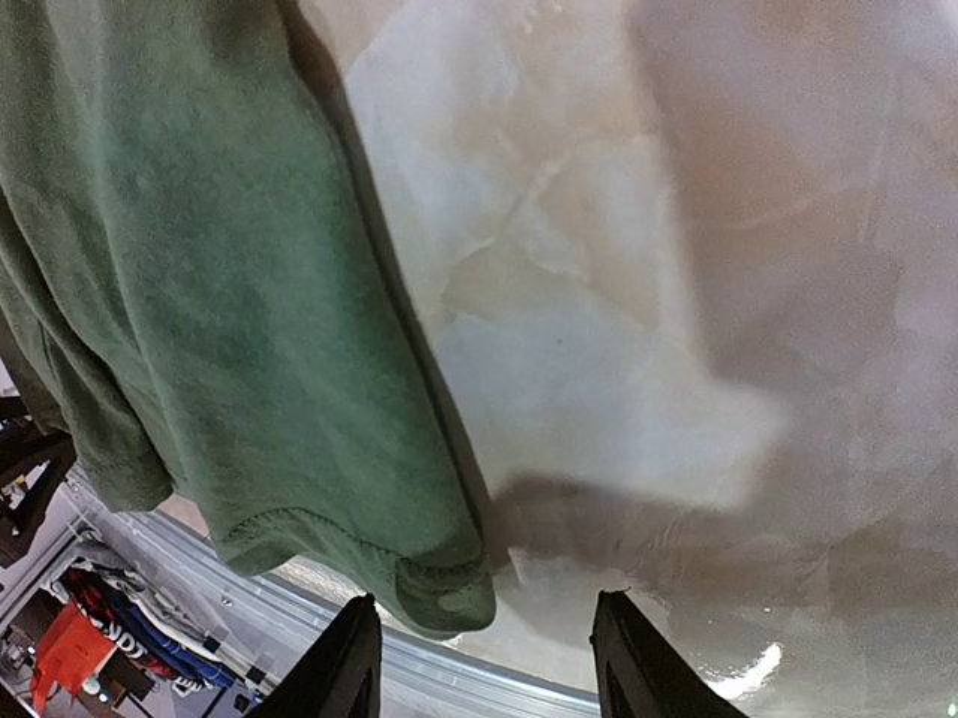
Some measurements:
Query: What is the current distance between the fingertips and the green cloth at (195, 298)? Answer in inches. A rough figure will do. Don't use digits.
Result: Three inches
